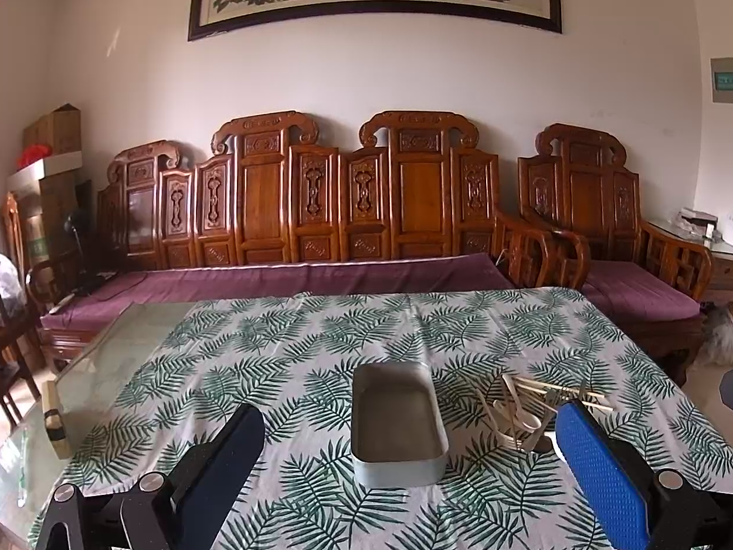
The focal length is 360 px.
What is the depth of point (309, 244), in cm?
151.6
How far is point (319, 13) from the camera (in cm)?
119.3
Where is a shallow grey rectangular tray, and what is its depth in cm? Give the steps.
Location: (399, 435)
Edge pixels: (351, 426), (442, 422)
Span in pixels = sqrt((442 - 351)**2 + (426 - 422)**2) = 91 px
True span ~ 13.6 cm
Distance from the camera = focal length * true span / span in pixels = 360 * 13.6 / 91 = 53.8 cm
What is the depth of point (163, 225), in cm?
143.7
